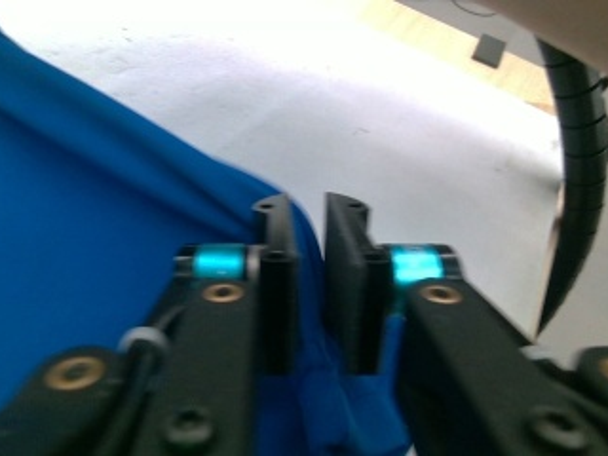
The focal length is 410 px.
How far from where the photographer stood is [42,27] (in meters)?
0.21

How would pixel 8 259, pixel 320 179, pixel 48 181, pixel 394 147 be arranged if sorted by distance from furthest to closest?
pixel 394 147 → pixel 320 179 → pixel 48 181 → pixel 8 259

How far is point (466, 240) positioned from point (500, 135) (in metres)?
0.09

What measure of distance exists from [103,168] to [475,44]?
274 millimetres

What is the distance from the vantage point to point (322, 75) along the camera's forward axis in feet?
0.78

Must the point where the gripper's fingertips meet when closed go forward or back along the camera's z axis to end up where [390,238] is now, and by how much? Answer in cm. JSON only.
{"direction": "forward", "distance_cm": 6.3}

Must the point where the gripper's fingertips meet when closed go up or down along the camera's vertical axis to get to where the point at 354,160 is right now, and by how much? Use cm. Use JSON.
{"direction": "up", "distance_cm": 4.0}

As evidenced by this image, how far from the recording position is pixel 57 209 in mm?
143

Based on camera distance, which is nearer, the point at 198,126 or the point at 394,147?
the point at 198,126

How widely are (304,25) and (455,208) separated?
6.12 inches

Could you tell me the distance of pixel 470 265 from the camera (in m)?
0.18

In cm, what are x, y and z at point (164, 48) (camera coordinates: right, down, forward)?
(-7.6, -9.8, 22.0)

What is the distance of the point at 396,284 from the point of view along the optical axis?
0.08m

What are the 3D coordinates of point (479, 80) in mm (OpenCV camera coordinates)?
(112, -94, 272)

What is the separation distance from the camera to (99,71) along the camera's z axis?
198mm

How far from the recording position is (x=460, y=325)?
6.7 cm

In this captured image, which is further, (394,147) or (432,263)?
(394,147)

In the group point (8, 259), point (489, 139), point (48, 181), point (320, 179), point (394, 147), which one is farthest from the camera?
point (489, 139)

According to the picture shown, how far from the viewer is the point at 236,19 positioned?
0.25m

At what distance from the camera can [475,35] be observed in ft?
1.03

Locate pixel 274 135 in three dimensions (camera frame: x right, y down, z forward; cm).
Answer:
(-1.4, -4.4, 19.8)

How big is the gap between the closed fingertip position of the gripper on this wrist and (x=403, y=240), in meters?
0.08

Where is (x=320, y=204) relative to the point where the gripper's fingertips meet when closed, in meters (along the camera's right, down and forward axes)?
(0.006, -0.018, 0.066)

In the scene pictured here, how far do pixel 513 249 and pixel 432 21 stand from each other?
0.665 feet

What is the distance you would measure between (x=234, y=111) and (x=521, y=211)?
14.8 cm

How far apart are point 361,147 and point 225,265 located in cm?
14.1
